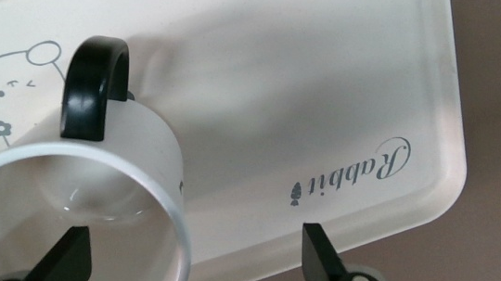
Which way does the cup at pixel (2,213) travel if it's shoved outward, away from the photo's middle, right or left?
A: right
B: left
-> B
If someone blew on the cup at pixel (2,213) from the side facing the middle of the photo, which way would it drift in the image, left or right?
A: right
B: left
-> B
